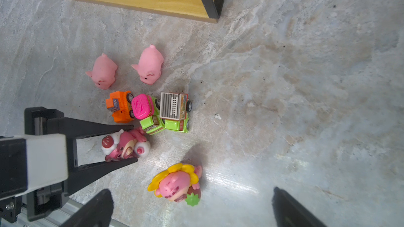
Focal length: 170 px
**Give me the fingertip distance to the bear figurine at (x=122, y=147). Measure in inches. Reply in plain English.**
Right now, the bear figurine at (x=122, y=147) is 5.4 inches from the gripper tips.

